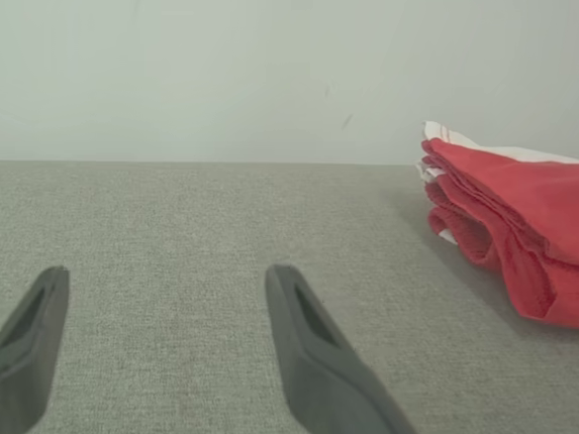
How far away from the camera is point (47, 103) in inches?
22.67

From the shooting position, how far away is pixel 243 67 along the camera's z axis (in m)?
0.63

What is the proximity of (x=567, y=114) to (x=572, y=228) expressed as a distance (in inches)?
20.65

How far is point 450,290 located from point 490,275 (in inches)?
1.46

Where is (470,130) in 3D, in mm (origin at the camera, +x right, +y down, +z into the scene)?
(234, -113, 744)

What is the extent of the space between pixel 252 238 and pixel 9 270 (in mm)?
162

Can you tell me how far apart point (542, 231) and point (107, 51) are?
48.7cm

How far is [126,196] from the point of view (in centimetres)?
38.3

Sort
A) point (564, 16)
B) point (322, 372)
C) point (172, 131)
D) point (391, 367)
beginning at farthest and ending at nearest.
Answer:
1. point (564, 16)
2. point (172, 131)
3. point (391, 367)
4. point (322, 372)

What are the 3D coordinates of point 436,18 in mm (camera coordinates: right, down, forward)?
(168, -235, 665)

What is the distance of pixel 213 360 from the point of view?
239mm

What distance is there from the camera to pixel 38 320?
0.08m

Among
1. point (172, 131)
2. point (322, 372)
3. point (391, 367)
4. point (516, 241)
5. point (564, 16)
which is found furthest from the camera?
point (564, 16)

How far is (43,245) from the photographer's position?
299 millimetres

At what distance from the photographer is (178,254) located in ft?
1.02

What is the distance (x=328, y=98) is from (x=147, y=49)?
9.36 inches

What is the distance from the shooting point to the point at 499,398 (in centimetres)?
25.7

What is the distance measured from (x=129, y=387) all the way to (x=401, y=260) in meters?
0.20

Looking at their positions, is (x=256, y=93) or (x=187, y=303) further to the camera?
(x=256, y=93)

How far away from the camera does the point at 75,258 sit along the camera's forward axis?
0.956ft

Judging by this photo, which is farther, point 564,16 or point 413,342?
point 564,16

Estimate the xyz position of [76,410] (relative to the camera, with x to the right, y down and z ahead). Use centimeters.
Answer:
(-9.3, 8.7, 19.9)
